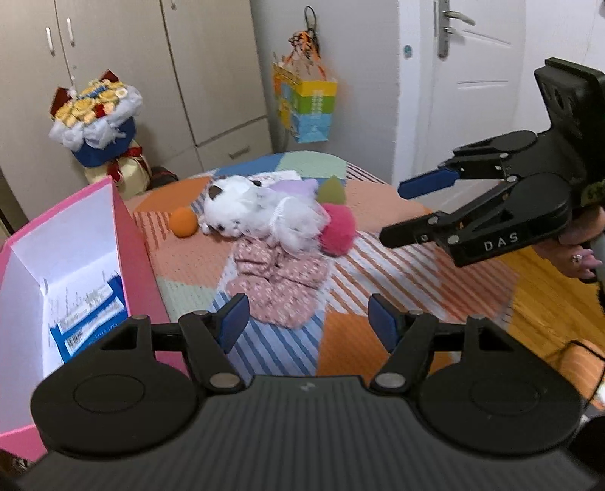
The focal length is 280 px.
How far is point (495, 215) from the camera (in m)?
0.131
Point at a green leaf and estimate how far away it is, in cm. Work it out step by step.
Pixel: (331, 191)
Edges: (318, 188), (344, 190)
Span in the image = sqrt((344 - 318)**2 + (190 - 188)**2) = 26 px
Real span ~ 3.5 cm
Distance = focal length * real span / span in the image = 280 * 3.5 / 26 = 37.7 cm
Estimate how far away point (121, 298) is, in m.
0.261
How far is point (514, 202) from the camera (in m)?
0.127
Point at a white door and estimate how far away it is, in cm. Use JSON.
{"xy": [477, 76], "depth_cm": 72.8}
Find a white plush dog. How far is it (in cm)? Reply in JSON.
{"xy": [257, 212], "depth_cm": 29.2}
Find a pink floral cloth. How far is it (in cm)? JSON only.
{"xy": [282, 280], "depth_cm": 28.1}
